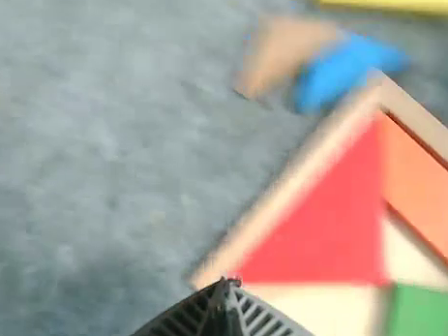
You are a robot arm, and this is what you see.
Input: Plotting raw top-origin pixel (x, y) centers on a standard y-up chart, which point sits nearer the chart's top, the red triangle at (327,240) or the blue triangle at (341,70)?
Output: the red triangle
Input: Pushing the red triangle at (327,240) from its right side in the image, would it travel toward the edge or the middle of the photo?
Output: the middle
